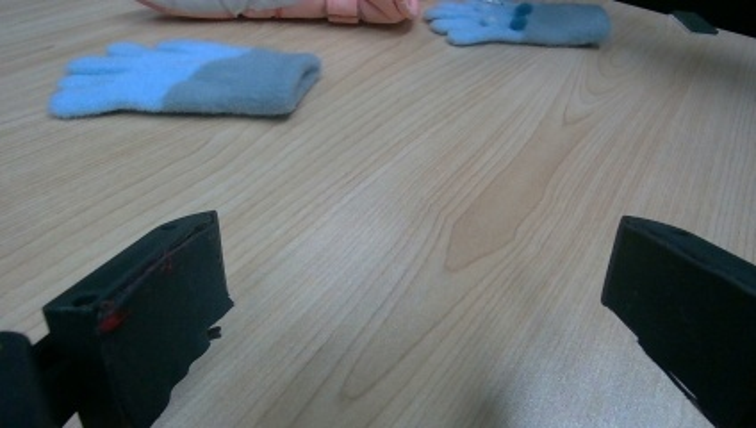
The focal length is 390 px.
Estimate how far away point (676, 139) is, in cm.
21.4
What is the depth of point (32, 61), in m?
0.230
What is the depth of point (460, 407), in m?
0.113
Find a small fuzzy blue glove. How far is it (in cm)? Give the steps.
Location: (184, 75)
Endpoints: (61, 79), (317, 76)
Size in pixels = √((317 - 61)² + (79 - 76)²) = 256 px
Real size ≈ 13.8 cm
Distance from the camera = focal length × real size / size in pixels = 390 × 13.8 / 256 = 21.0 cm
